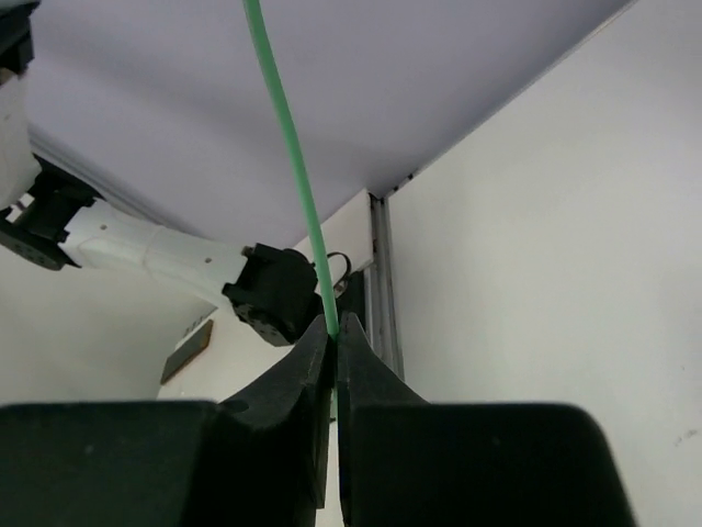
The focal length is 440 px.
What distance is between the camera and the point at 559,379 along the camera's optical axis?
296 mm

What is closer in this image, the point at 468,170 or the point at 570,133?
the point at 570,133

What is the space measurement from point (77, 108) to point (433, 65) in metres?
0.507

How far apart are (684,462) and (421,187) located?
428 mm

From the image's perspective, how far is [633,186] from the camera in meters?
0.337

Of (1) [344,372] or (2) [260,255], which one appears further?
(2) [260,255]

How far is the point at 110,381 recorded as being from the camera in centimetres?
105.2

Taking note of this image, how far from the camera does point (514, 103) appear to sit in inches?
20.84

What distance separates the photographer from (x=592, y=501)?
0.028 meters

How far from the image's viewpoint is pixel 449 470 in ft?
0.098

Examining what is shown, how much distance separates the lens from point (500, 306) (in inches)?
14.61

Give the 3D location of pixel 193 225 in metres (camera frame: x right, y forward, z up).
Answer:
(-0.277, 0.752, 0.071)

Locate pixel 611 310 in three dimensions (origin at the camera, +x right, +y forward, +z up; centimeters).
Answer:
(17.8, 29.6, -3.0)

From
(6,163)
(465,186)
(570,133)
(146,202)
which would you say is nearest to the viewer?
(6,163)

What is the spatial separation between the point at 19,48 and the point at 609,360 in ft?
1.448

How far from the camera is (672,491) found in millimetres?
219

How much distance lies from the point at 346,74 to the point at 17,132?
0.382 metres
